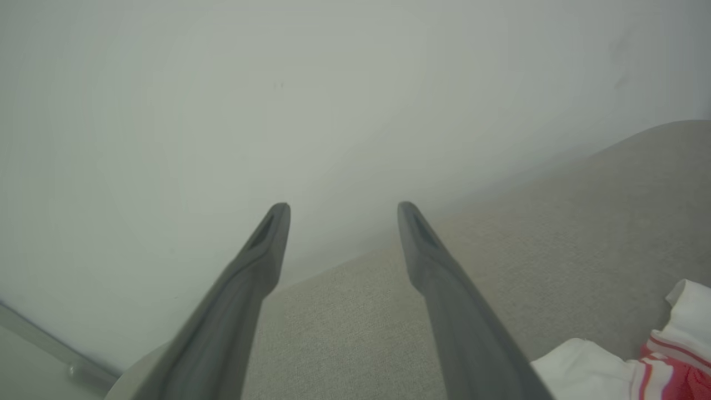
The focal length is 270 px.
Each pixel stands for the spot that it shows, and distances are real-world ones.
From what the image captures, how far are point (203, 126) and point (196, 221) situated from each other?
7.13 inches

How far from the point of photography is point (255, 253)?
0.264 ft

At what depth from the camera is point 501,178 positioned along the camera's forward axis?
0.640 metres

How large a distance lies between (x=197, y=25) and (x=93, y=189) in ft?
1.052

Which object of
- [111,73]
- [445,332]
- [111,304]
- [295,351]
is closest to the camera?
[445,332]

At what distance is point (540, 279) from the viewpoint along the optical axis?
29.9 cm

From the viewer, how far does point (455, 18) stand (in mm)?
461

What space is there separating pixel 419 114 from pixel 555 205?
0.894ft

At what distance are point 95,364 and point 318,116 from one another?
2.541 ft

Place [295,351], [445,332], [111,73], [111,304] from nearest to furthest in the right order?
[445,332], [295,351], [111,73], [111,304]

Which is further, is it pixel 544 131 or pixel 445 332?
pixel 544 131

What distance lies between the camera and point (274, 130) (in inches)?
18.47

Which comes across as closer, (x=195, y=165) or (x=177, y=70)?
(x=177, y=70)

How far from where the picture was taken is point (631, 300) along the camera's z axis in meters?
0.249

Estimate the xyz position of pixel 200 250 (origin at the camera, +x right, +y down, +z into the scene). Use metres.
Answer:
(-0.306, 0.121, 0.532)

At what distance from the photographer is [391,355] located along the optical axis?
27.5 centimetres

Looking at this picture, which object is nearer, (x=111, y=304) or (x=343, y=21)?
(x=343, y=21)

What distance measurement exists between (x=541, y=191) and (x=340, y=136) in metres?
0.352

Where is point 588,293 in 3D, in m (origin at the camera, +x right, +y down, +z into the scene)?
(0.240, 0.107, 0.268)

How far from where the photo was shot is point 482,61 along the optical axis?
50.6 cm

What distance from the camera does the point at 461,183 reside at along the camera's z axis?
2.017 feet

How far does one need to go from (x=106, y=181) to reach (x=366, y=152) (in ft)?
1.469

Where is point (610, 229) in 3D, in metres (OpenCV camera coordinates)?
(0.319, 0.049, 0.327)
